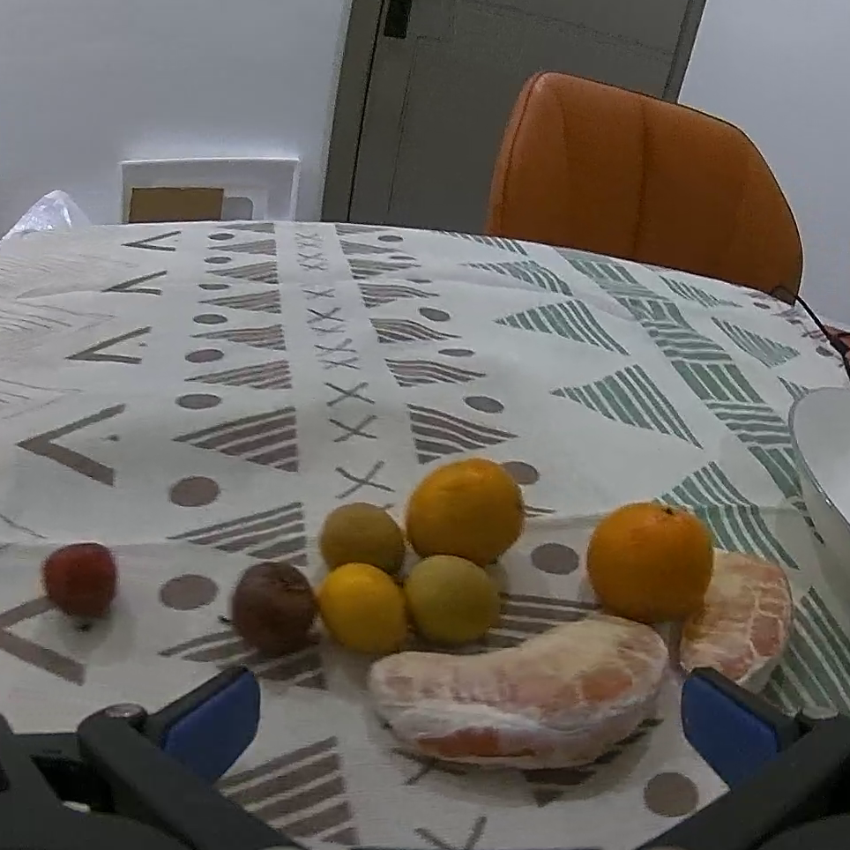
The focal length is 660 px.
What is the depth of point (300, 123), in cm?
136.0
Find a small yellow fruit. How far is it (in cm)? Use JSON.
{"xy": [360, 603], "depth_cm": 17.8}
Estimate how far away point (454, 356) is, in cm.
32.4
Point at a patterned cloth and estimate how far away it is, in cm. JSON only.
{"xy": [174, 396], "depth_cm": 25.3}
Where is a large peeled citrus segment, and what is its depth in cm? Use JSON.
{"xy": [547, 702], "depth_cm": 16.3}
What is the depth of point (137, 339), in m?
0.289
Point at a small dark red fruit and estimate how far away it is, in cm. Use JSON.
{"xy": [81, 575], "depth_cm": 16.3}
